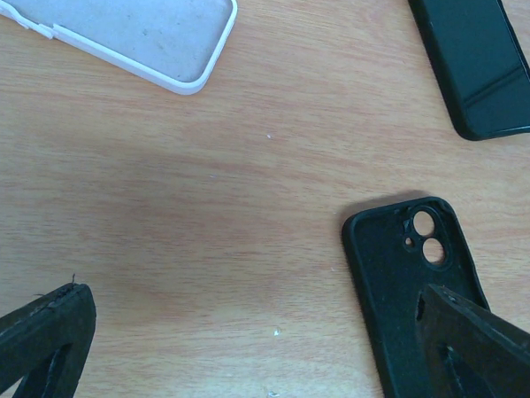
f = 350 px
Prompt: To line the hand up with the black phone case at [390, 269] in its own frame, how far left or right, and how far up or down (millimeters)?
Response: right: 79 millimetres, then down: 62 millimetres

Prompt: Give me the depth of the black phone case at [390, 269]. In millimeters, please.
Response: about 202 millimetres

